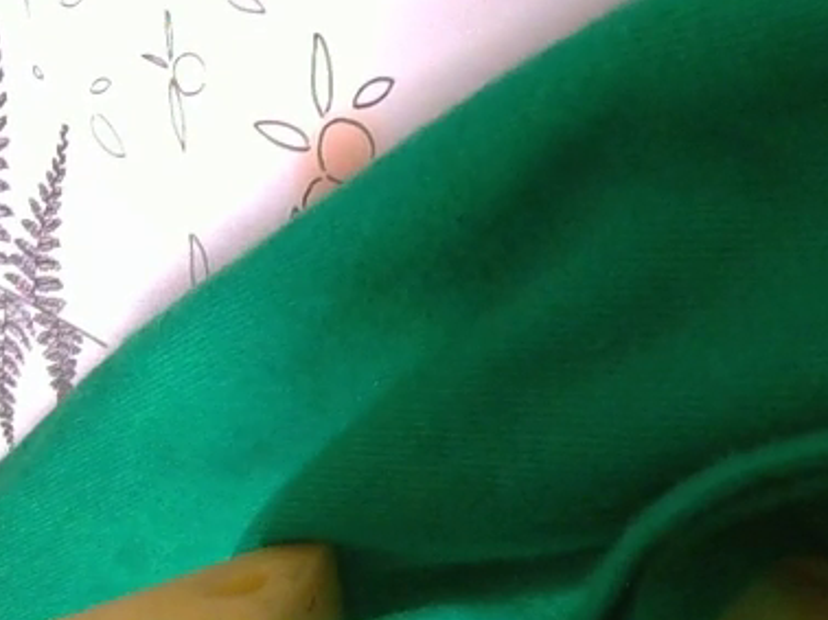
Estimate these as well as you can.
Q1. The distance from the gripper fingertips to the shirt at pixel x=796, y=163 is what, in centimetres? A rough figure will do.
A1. 5 centimetres

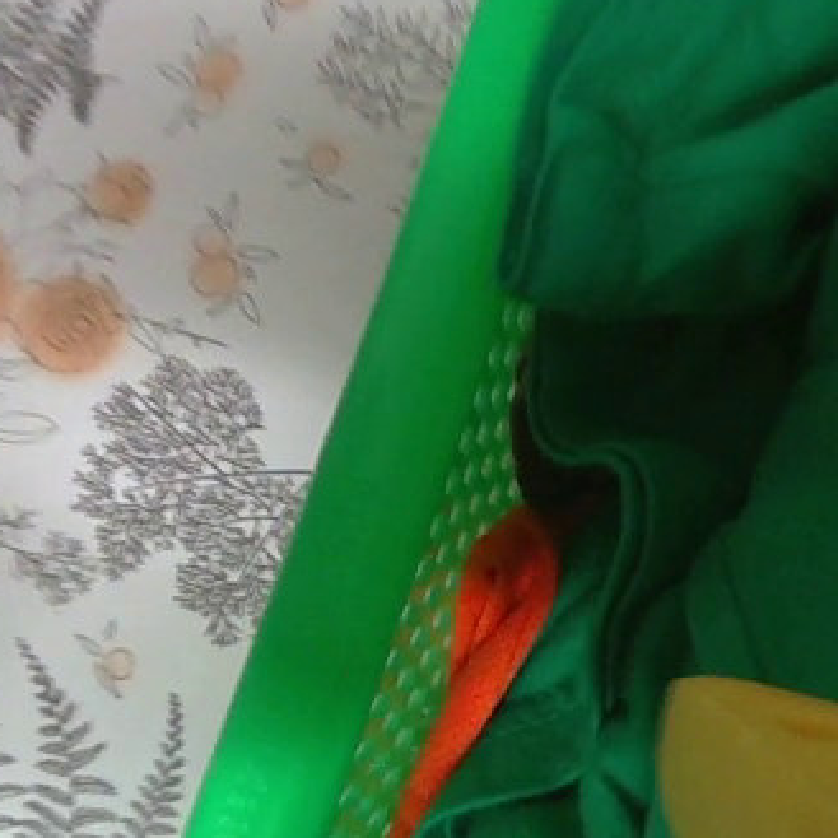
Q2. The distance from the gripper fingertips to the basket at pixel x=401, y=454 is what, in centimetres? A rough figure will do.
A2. 6 centimetres

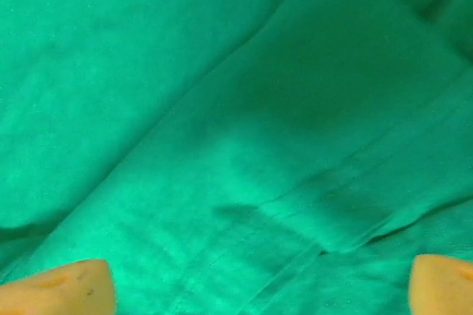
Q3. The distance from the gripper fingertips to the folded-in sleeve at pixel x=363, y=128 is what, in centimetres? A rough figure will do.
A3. 7 centimetres

